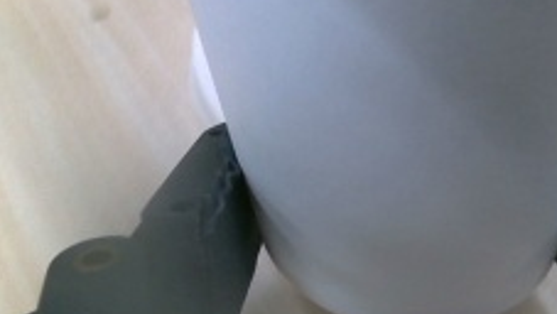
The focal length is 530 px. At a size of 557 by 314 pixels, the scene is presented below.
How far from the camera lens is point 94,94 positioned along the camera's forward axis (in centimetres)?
15.0

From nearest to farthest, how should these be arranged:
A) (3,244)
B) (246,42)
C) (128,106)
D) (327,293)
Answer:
1. (246,42)
2. (327,293)
3. (3,244)
4. (128,106)

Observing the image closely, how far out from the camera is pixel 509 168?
0.179ft

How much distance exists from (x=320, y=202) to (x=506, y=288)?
32mm

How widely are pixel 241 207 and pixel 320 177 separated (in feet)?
0.080

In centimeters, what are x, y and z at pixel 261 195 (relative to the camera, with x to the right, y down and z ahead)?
(-0.2, 0.5, 7.6)

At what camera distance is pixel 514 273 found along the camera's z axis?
0.072 m

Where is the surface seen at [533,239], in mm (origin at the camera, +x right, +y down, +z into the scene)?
(34, 11, 68)

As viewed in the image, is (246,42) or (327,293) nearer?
(246,42)

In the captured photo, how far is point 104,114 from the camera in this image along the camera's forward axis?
0.479 feet

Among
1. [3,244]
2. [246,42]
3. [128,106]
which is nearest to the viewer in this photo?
[246,42]

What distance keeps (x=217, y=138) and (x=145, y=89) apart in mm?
66

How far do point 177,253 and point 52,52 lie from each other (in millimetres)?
112

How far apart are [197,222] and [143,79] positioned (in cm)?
9.1

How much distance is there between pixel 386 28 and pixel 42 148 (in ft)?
0.387

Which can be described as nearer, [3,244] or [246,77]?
[246,77]

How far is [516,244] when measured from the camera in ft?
0.217

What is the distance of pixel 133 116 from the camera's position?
145 millimetres

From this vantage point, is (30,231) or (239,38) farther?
(30,231)

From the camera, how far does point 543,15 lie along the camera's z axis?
0.041m

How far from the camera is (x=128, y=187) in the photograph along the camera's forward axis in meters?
0.132

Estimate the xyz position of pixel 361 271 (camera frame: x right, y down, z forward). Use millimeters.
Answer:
(11, 15, 71)

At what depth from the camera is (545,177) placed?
2.27 inches
